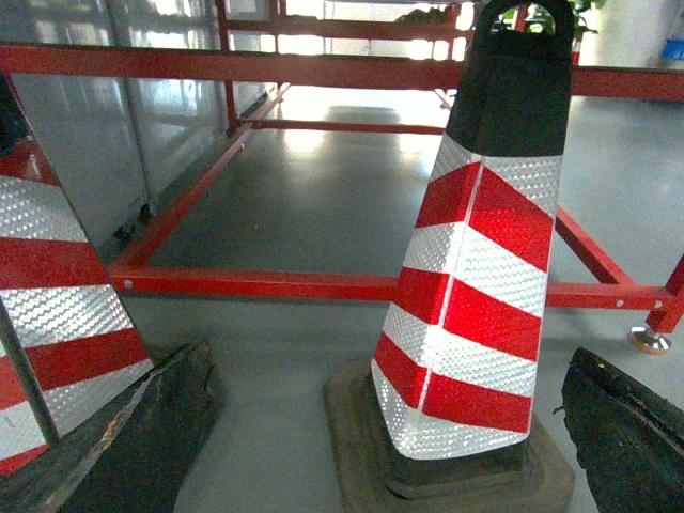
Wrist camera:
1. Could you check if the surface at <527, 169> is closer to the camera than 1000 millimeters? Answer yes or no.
Yes
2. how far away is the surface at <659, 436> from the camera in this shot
About 73 millimeters
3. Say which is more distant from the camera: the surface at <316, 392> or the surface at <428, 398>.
The surface at <316, 392>
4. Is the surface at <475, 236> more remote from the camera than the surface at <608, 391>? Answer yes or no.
Yes
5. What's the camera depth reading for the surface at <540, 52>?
About 415 millimeters
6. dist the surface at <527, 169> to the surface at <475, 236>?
About 87 millimeters
